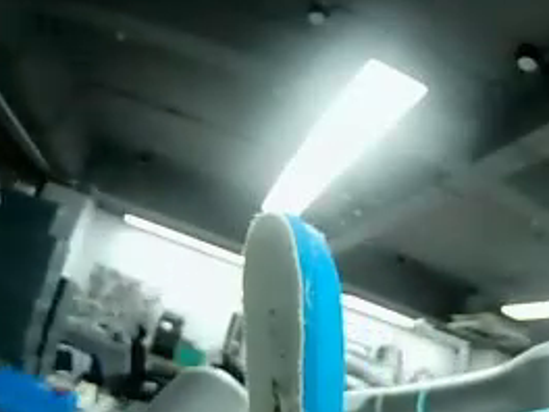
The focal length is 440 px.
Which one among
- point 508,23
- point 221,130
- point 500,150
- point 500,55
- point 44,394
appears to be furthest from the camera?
point 221,130

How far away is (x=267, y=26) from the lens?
8.307ft

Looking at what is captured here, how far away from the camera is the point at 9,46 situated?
3275mm

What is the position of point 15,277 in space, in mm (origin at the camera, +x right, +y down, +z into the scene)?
(-1114, 255, 1631)

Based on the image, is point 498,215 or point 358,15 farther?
point 498,215

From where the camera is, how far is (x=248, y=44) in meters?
2.720

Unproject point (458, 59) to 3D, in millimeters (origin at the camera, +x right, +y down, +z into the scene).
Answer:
(993, -857, 2213)

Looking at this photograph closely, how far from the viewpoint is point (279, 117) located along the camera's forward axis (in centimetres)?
326.1

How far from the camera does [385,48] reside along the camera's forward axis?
2.371 meters

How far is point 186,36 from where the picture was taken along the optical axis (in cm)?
282.6

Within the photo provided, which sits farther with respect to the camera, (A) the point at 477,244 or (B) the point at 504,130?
(A) the point at 477,244

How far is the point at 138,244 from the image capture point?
488.2 centimetres

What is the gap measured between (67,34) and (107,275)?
2.727 meters

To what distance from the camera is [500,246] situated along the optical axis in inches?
143.06

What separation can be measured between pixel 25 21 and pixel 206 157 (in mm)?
2124

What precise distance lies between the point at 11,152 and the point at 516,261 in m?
5.673

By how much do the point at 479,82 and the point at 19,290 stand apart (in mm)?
2568

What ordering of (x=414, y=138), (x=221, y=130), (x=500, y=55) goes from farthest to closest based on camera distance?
(x=221, y=130)
(x=414, y=138)
(x=500, y=55)

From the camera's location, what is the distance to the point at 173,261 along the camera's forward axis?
4.860 metres

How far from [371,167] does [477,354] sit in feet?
10.330

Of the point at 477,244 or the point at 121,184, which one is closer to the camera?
the point at 477,244

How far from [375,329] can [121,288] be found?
9.620 feet

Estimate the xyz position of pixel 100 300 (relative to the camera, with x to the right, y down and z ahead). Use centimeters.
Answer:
(-196.9, 99.4, 459.4)
